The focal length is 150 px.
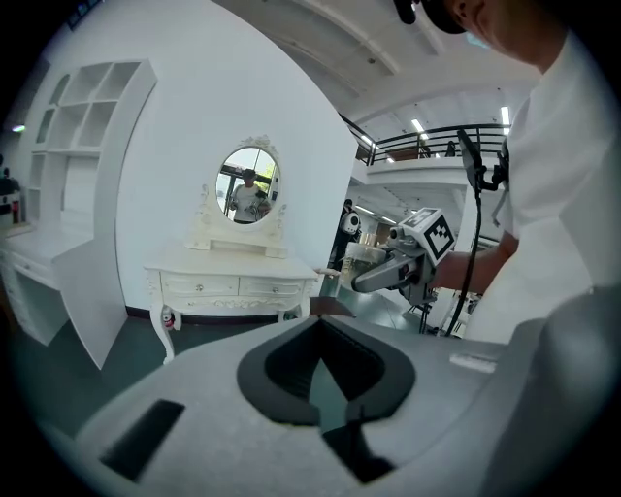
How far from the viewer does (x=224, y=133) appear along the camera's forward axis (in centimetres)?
90.4

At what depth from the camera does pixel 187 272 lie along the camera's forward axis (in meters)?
0.656

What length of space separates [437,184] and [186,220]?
4588mm

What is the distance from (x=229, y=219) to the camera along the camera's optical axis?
1099 millimetres

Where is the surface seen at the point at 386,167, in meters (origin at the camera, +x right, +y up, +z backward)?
(2.085, 2.283, -3.621)

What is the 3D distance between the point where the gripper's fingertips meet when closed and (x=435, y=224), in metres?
0.209

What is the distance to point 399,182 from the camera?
3485 mm

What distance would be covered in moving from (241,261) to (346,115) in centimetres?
508.4

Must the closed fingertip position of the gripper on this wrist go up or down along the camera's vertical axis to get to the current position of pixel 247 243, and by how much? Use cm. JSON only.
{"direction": "up", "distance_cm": 8.9}

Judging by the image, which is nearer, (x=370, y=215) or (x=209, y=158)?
(x=209, y=158)

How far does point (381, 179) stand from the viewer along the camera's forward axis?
3877mm

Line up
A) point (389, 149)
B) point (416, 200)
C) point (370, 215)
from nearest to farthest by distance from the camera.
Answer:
1. point (389, 149)
2. point (416, 200)
3. point (370, 215)

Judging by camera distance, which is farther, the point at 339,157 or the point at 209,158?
the point at 339,157

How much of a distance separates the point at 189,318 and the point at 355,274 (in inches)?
74.94

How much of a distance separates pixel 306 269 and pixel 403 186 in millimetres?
4042

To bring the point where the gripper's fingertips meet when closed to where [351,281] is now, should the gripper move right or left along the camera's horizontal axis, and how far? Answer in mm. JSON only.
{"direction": "right", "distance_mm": 46}

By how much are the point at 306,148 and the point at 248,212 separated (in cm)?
84.7

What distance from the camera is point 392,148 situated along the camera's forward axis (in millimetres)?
3660

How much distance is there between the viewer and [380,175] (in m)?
3.887

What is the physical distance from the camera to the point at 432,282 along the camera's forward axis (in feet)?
0.688

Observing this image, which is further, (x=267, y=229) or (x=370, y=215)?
(x=370, y=215)

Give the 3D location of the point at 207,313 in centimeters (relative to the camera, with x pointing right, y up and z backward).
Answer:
(-117.9, -73.1, -133.3)

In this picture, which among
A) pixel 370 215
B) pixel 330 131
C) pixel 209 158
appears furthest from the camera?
pixel 370 215

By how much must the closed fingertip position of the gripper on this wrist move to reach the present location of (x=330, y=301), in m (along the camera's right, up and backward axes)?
(0.187, -0.576, -1.521)

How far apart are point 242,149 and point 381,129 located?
15.082 ft

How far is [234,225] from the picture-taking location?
1.125m

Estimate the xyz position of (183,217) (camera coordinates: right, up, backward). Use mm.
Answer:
(-1045, 237, -941)
